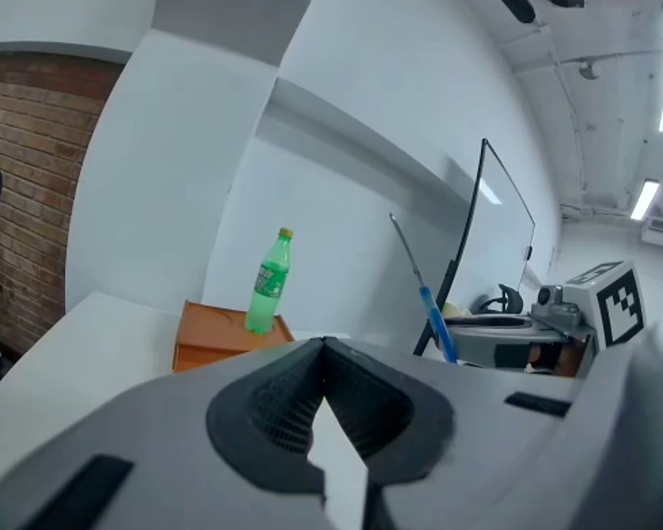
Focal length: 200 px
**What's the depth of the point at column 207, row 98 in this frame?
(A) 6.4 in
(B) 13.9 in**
(B) 13.9 in

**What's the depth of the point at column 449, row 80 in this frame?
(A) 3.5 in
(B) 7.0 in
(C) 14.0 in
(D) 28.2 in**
(D) 28.2 in

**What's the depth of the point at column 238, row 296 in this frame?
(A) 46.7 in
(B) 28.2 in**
(B) 28.2 in

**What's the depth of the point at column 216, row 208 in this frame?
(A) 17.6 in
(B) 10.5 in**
(A) 17.6 in

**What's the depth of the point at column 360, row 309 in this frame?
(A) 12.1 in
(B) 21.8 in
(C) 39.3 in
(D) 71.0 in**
(C) 39.3 in

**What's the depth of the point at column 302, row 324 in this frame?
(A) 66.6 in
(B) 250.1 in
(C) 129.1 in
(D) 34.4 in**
(D) 34.4 in

